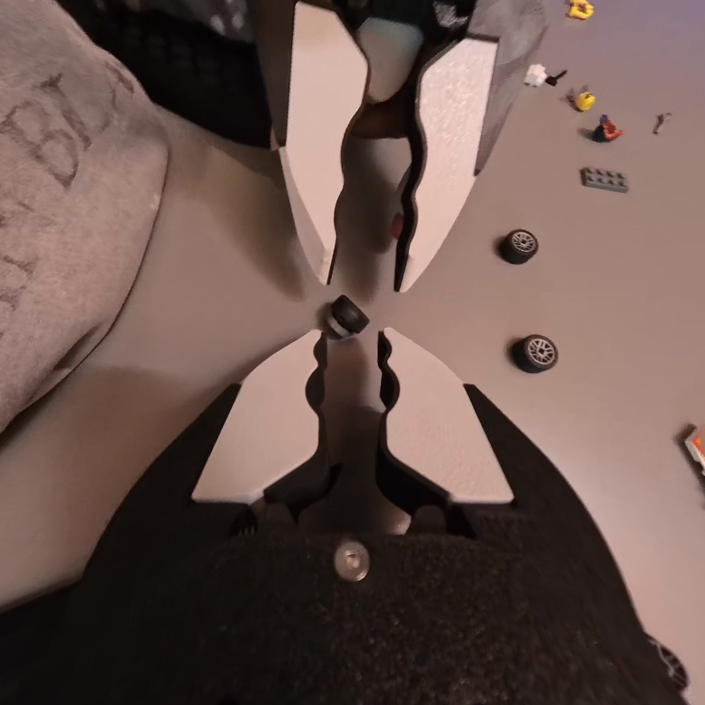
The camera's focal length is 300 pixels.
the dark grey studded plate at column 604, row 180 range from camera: 216 mm
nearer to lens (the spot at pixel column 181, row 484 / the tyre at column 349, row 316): the spot at pixel column 181, row 484
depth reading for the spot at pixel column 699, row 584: 140 mm
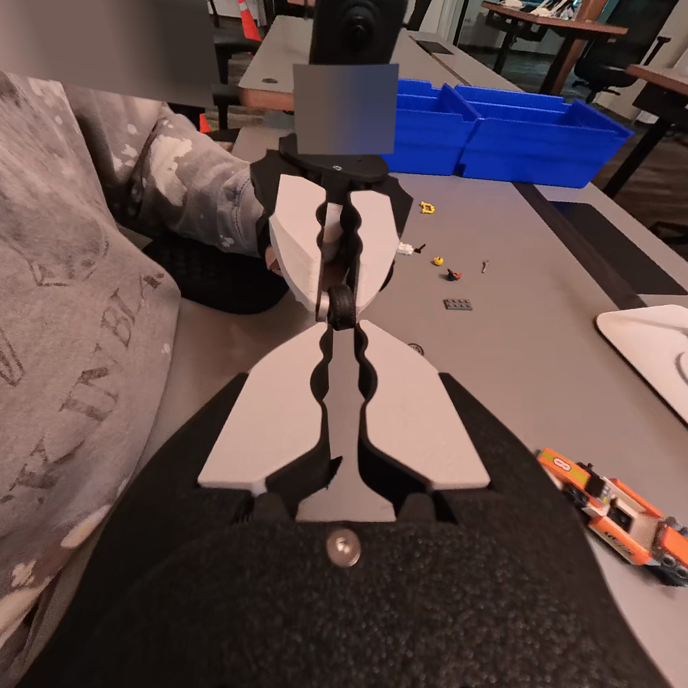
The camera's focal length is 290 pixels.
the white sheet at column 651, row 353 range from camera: 331 mm
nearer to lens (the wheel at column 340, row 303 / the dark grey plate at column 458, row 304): the wheel
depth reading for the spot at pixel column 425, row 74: 874 mm
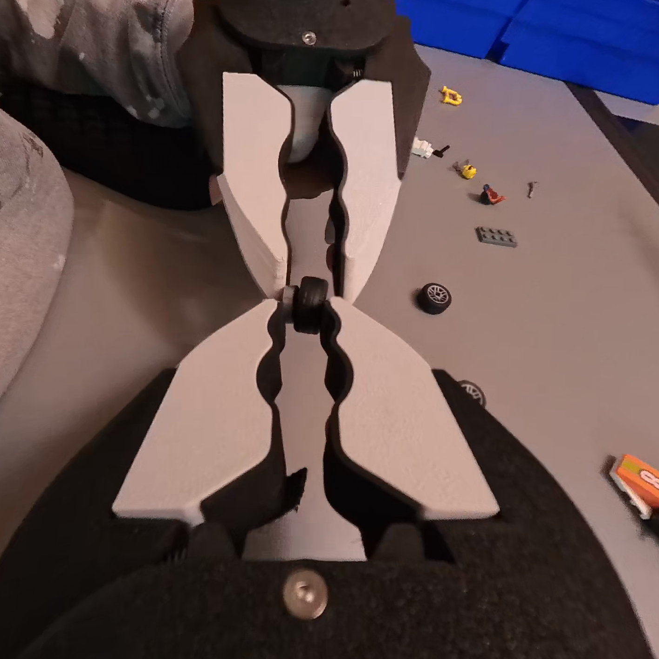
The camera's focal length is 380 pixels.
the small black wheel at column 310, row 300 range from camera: 133 mm
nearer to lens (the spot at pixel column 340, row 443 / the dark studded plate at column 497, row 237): the spot at pixel column 340, row 443
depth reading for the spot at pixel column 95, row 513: 60 mm
